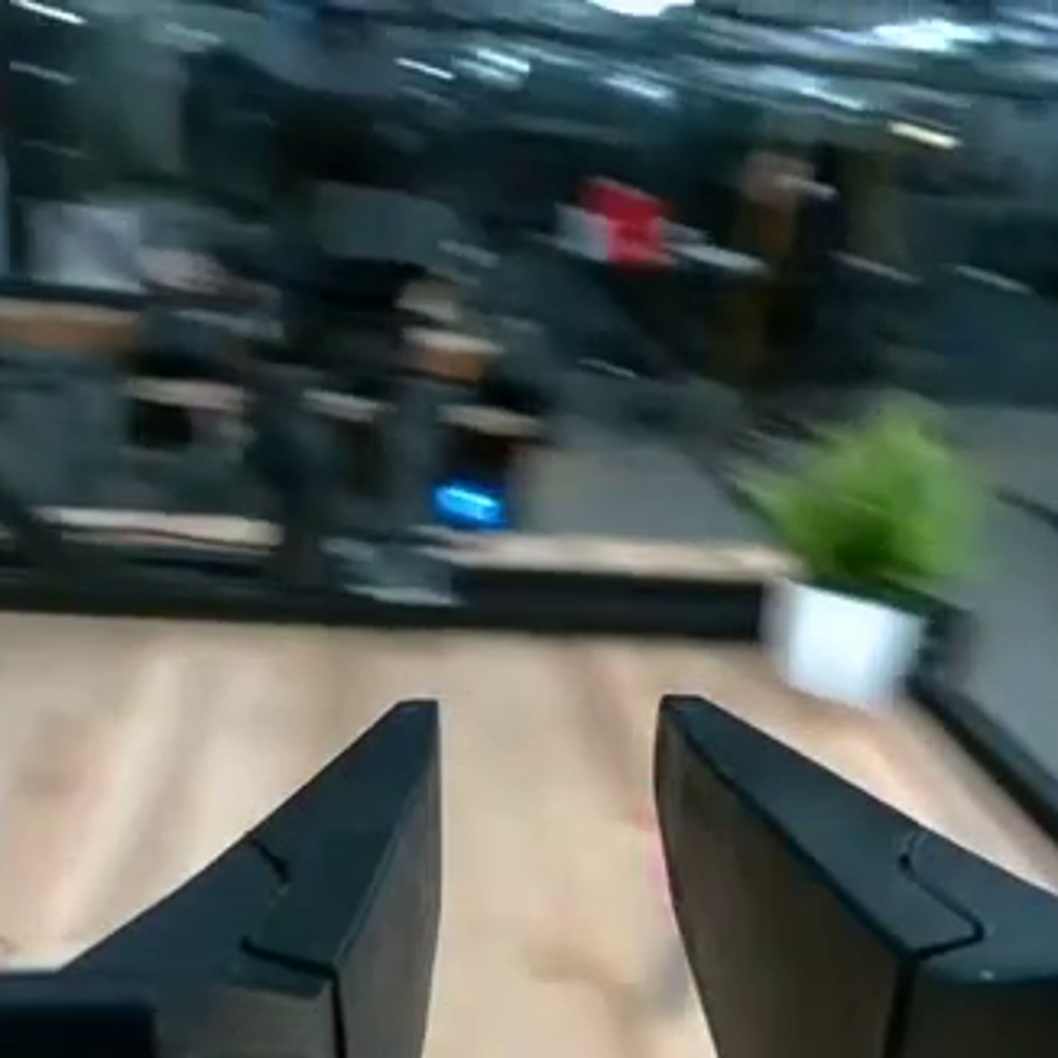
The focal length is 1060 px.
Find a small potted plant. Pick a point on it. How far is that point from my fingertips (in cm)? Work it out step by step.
Where the fingertips would meet: pixel (584, 756), depth ~ 10.9 cm
Small potted plant: pixel (871, 501), depth ~ 58.2 cm
Forward = object depth - fingertip depth = 58.2 - 10.9 = 47.3 cm
Right of the fingertips ~ 20.5 cm
Down from the fingertips ~ -6.1 cm
Straight-line distance = sqrt(forward**2 + right**2 + down**2) = sqrt(47.3**2 + 20.5**2 + (-6.1)**2) = 51.9 cm
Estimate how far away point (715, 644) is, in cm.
69.0
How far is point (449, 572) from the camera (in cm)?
71.3
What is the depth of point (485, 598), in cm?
68.3
